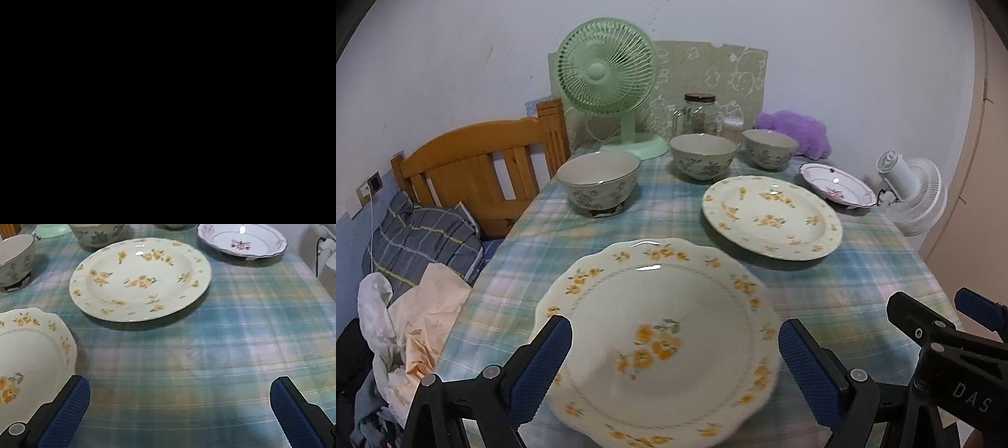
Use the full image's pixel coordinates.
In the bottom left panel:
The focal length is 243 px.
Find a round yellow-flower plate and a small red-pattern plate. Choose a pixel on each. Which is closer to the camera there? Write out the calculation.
Round yellow-flower plate: pixel (140, 279), depth: about 37.0 cm
Small red-pattern plate: pixel (242, 239), depth: about 47.0 cm
Comparison: 37.0 < 47.0
Answer: round yellow-flower plate
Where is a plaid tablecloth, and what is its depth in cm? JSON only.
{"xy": [220, 342], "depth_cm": 28.3}
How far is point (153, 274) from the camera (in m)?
0.375
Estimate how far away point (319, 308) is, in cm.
32.5
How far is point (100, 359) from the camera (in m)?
0.264
